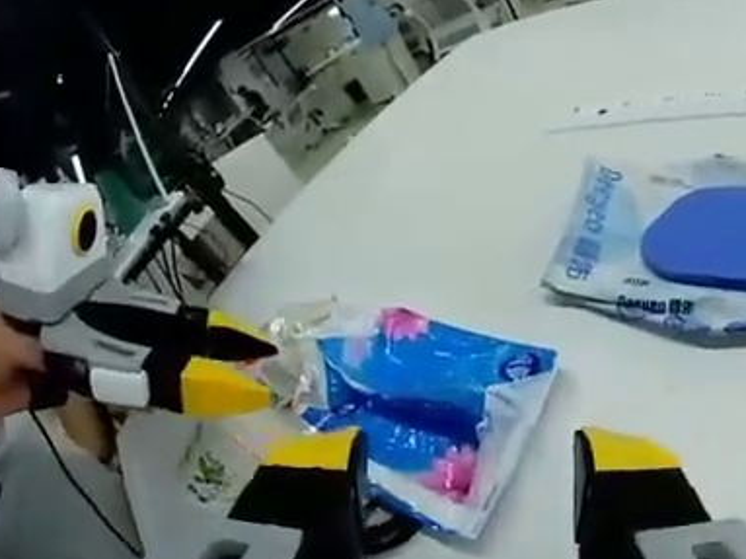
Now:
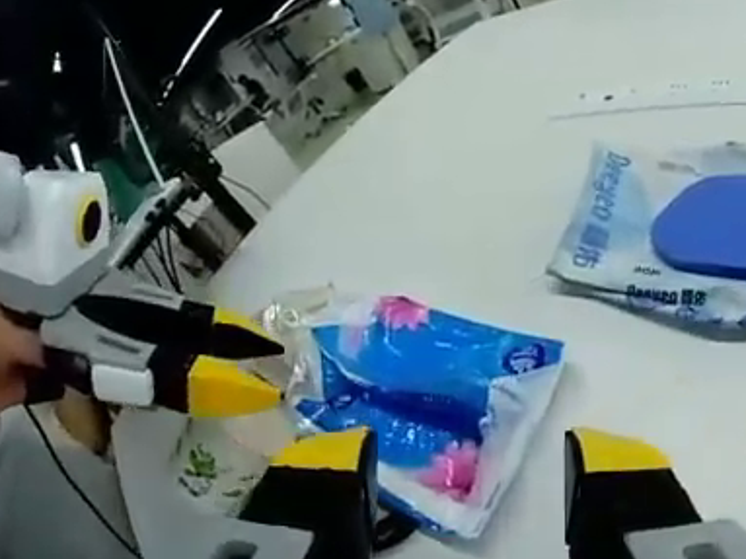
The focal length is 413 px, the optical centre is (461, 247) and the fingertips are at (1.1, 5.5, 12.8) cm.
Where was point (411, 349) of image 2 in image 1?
[412, 358]
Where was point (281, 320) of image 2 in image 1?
[286, 332]
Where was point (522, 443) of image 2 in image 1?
[517, 447]
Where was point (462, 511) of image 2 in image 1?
[461, 512]
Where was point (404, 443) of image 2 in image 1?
[406, 448]
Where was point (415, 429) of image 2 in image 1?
[417, 435]
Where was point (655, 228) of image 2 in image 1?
[645, 240]
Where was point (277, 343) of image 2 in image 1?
[272, 346]
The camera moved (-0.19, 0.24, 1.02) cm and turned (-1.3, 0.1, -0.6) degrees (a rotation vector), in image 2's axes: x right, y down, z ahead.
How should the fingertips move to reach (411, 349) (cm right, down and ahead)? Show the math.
Same point in image 1: (412, 358)
Lens distortion: small
Without the rotation = (412, 358) rotated by (1.3, -0.1, 0.6) degrees = (410, 348)
Disparity in x = 410 - 411 = -1 px, too small to triangulate
Estimated depth ≈ 23.0 cm
Right of the camera = (x - centre x) * depth / focal length = (411 - 461) * 23.0 / 413 = -2.8 cm
Down from the camera = (y - centre y) * depth / focal length = (349 - 247) * 23.0 / 413 = 5.7 cm
Offset = (right, down, depth) - fingertips = (-2.8, 5.7, 23.0) - (1.1, 5.5, 12.8) = (-3.9, 0.2, 10.2) cm
Between the fingers? no
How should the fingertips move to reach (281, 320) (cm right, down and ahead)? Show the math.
Same point in image 1: (286, 332)
Lens distortion: too large to triangulate
Estimated depth ≈ 25.7 cm
Right of the camera ≈ -12.1 cm
Down from the camera ≈ 4.9 cm
Offset = (right, down, depth) - fingertips = (-12.1, 4.9, 25.7) - (1.1, 5.5, 12.8) = (-13.2, -0.6, 12.9) cm
Between the fingers? no
